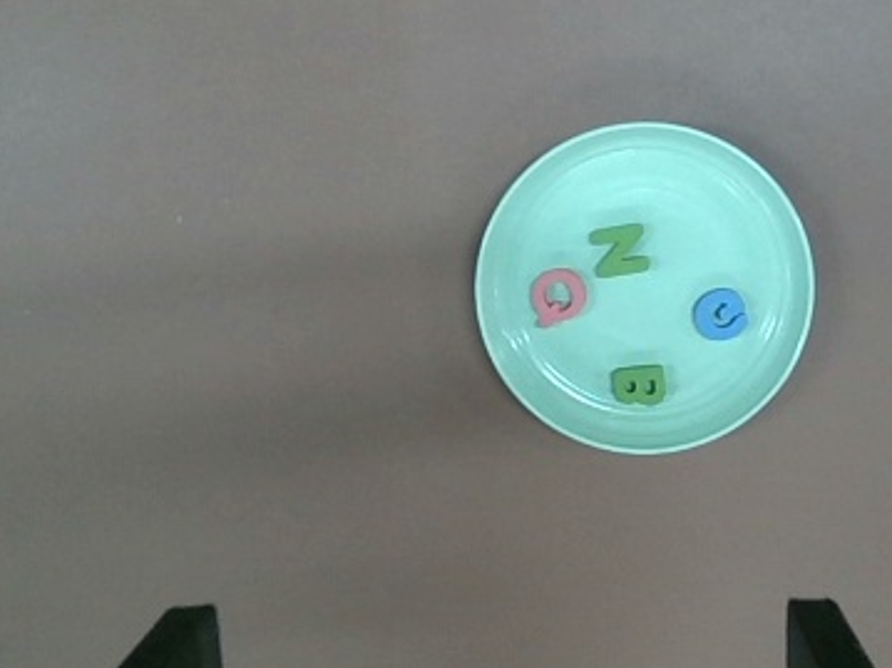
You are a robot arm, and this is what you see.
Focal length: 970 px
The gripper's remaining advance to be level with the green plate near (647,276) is 424 mm.
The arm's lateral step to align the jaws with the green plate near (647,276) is 63 mm to the right.
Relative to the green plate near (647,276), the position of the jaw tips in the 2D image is lower.
